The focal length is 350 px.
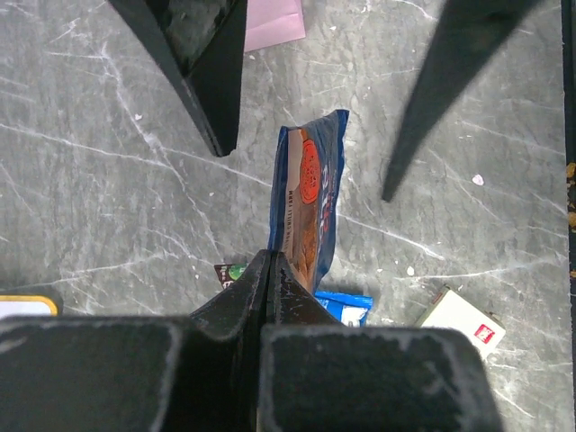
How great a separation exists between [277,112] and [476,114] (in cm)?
19.9

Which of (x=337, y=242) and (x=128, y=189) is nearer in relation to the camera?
(x=337, y=242)

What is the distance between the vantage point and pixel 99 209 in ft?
1.421

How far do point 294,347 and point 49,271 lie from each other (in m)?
0.516

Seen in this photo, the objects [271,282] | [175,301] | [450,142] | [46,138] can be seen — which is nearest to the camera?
[271,282]

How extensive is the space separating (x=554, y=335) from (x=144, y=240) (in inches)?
16.70

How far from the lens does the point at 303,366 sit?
31mm

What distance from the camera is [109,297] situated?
42.0 cm

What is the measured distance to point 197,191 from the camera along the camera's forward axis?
1.316ft

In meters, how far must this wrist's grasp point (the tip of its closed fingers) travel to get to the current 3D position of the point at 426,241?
0.230

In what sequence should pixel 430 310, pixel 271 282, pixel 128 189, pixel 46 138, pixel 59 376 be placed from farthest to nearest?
pixel 46 138
pixel 128 189
pixel 430 310
pixel 271 282
pixel 59 376

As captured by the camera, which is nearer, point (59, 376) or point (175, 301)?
point (59, 376)

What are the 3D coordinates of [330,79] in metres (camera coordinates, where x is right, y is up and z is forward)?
(0.046, 0.147, 0.372)

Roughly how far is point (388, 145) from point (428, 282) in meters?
0.139

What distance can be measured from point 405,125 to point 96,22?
0.506 meters

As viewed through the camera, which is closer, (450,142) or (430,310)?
(430,310)

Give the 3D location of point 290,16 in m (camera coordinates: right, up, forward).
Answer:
(0.003, 0.201, 0.349)

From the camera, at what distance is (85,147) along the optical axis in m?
0.445

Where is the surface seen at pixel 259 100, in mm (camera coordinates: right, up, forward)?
(-31, 131, 391)

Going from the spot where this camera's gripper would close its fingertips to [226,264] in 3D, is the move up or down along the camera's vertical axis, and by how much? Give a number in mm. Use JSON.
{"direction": "down", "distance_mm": 31}

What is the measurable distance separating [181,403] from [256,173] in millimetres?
353

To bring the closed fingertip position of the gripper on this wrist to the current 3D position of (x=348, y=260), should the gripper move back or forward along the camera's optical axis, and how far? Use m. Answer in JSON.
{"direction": "forward", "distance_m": 0.205}

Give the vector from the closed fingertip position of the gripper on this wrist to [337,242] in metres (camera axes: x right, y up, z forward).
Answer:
(0.050, -0.006, 0.208)

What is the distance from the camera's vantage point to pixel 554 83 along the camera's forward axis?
32.0 cm

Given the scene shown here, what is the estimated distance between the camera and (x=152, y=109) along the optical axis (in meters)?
0.424

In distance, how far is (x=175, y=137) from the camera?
414mm

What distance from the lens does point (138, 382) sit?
0.101 feet
